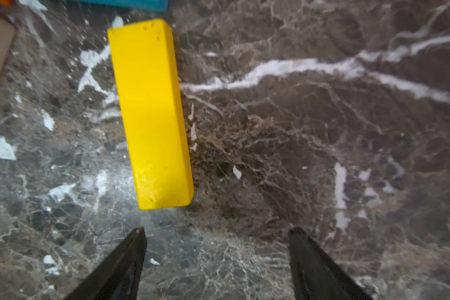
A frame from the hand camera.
Query: In which lateral direction, left or right, does the yellow block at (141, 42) sit relative to the gripper?
Result: left
Query: Up or down from the gripper's aim in the wrist cam: how far to the yellow block, in centimetres?
Result: up: 8.3
Query: Estimate how much forward motion is left before the fingertips draw level with the yellow block. Report lengths in centimetres. Leave out the unit.
Result: 4.0
